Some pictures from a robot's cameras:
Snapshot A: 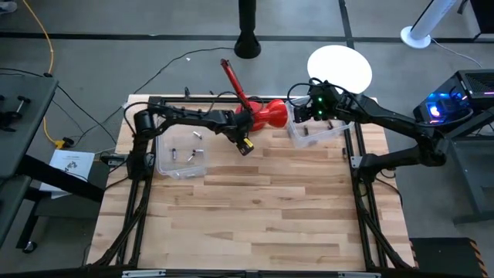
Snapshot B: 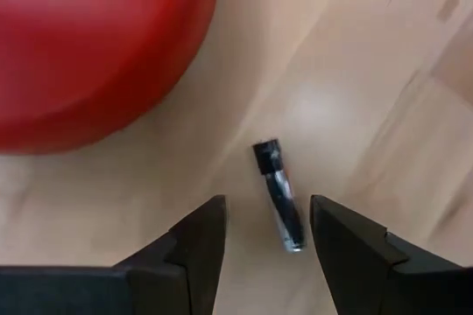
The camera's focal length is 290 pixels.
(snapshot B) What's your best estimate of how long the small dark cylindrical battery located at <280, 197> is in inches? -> 1.8 inches
